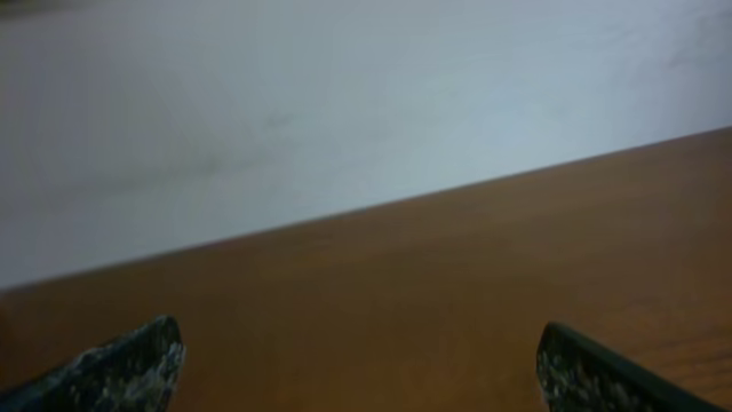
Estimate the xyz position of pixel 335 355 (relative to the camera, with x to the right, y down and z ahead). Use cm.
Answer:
(-3.0, 14.1, 35.2)

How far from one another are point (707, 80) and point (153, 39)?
87.1 centimetres

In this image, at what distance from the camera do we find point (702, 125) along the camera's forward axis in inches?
25.71

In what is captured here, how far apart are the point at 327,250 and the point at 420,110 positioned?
257mm

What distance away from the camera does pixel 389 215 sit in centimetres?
59.6

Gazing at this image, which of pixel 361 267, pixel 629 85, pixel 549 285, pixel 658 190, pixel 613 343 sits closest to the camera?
pixel 613 343

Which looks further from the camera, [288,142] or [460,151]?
[460,151]

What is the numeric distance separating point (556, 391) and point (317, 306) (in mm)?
359

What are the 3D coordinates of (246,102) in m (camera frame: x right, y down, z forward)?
(-0.176, -0.152, 0.541)

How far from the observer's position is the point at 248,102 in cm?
54.1

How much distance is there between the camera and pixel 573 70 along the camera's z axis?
58.5 cm

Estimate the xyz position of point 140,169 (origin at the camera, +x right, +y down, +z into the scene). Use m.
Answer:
(-0.343, -0.056, 0.559)

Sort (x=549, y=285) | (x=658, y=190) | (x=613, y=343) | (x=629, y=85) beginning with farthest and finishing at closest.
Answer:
1. (x=629, y=85)
2. (x=658, y=190)
3. (x=549, y=285)
4. (x=613, y=343)

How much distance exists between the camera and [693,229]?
42.3 centimetres

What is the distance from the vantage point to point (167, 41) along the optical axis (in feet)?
1.63

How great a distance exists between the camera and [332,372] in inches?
13.16

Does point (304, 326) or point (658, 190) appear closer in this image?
point (304, 326)

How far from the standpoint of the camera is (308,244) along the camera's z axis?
22.00 inches

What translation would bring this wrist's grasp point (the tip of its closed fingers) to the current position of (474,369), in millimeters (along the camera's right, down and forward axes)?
(91, 102, 215)

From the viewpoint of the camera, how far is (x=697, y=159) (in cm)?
57.5

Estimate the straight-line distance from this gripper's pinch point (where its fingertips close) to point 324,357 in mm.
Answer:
281

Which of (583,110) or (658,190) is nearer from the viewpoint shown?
(658,190)

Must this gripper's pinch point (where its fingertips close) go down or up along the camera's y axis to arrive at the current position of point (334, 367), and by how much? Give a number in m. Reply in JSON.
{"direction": "down", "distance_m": 0.114}

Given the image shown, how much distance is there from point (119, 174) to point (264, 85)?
26.0 centimetres

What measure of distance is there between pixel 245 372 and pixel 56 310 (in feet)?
1.18

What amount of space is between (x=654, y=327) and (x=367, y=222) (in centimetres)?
37.7

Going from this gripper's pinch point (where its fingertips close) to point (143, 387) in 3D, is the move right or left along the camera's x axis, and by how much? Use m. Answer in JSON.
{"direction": "left", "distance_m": 0.047}
